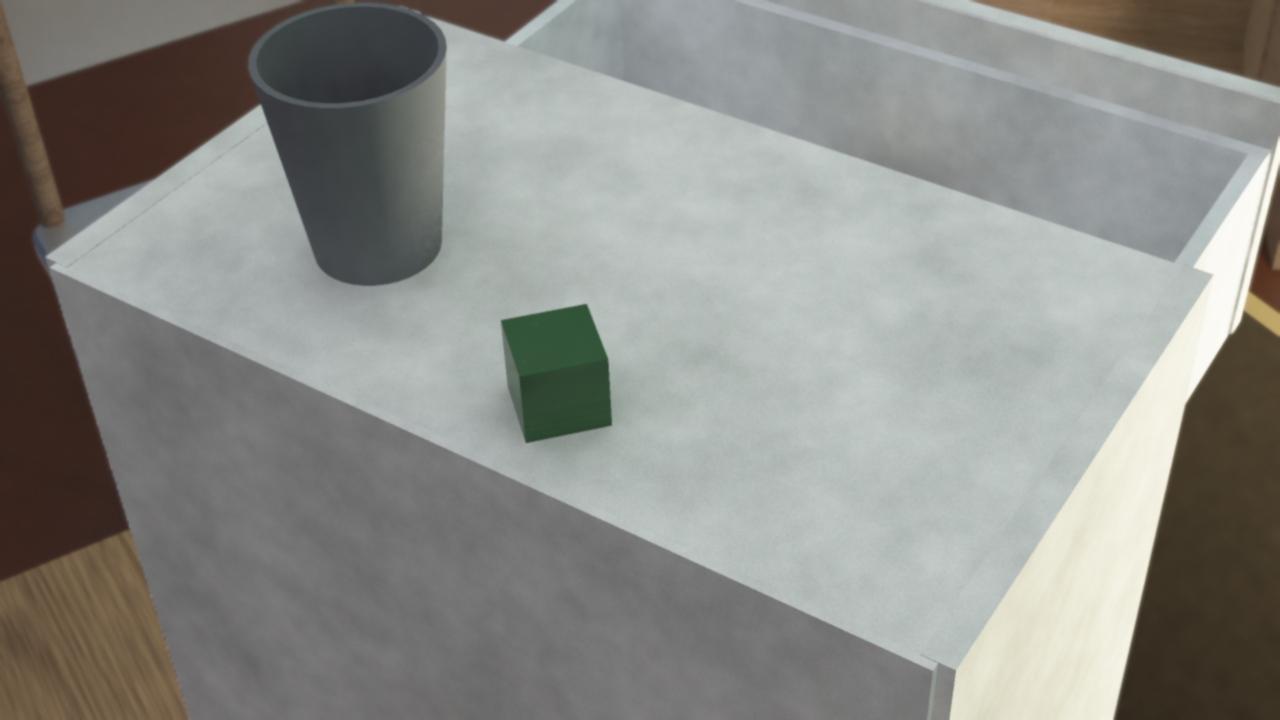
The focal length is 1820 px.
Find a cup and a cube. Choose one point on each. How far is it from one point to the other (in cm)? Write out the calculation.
Cup: pixel (359, 148), depth ≈ 65.6 cm
Cube: pixel (557, 373), depth ≈ 62.2 cm
Gap in the image plane ≈ 10.9 cm
Depth gap = 65.6 − 62.2 = 3.4 cm
Distance = √(gap in the image plane² + depth gap²) = √(10.9² + 3.4²) = 11.4 cm
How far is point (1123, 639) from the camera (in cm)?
82.1
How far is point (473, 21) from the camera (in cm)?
324.4
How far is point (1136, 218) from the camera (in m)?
0.881
